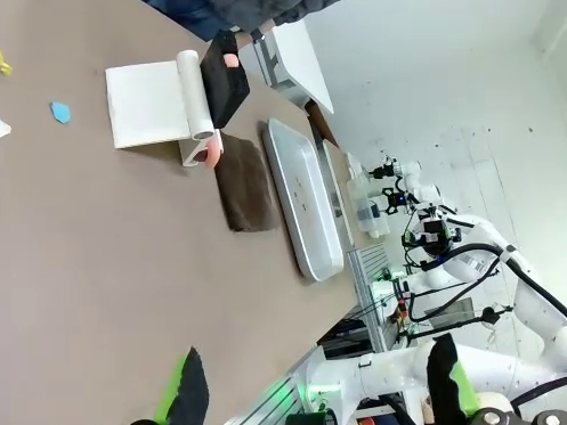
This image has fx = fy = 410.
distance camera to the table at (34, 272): 11.3 in
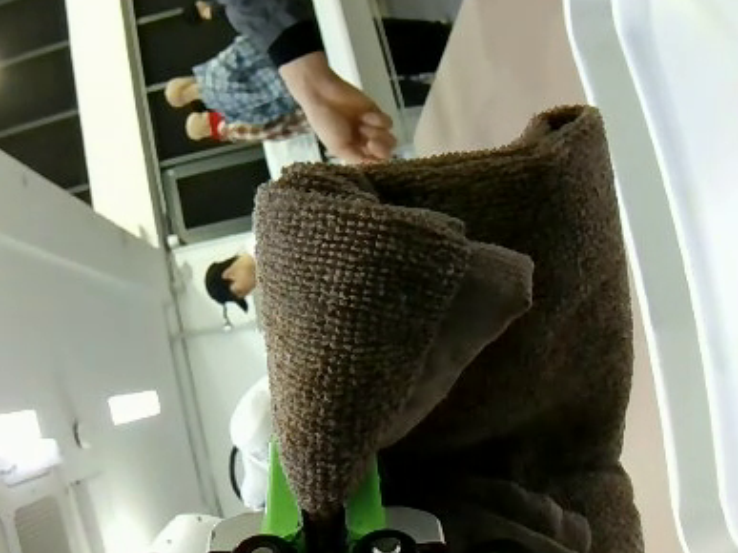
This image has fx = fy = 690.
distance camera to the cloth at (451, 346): 4.6 in
